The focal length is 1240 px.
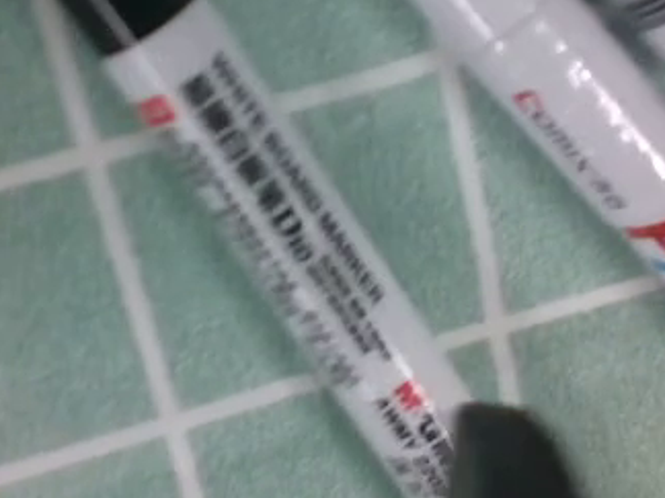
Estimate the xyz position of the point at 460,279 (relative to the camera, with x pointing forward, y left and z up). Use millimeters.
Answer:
(169, -17, -4)

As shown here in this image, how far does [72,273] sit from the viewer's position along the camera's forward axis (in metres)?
0.155

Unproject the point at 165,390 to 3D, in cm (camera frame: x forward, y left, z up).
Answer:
(16.3, 2.2, -1.9)

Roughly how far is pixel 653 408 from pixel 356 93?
6.5 cm

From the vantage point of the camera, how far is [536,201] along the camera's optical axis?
168 mm

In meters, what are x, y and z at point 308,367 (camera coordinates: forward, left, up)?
(0.164, 0.003, -0.016)

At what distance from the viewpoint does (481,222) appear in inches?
6.59

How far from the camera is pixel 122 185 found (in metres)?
0.153

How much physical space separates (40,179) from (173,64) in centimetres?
2.5

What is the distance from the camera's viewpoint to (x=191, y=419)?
6.48 inches

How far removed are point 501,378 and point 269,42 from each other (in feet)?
0.189

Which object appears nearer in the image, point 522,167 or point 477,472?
point 477,472

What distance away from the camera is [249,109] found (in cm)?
14.3

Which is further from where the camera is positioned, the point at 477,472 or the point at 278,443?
the point at 278,443

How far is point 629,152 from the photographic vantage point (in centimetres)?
15.4

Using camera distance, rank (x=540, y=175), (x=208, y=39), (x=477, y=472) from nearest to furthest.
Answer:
(x=477, y=472)
(x=208, y=39)
(x=540, y=175)

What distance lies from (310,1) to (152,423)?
58 millimetres

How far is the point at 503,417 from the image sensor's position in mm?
113

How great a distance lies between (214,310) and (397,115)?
34 millimetres

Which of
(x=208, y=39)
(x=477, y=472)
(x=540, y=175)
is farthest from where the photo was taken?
(x=540, y=175)

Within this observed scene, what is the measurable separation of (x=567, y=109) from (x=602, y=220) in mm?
25

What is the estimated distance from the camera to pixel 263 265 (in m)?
0.151

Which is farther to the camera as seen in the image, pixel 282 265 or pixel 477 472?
pixel 282 265
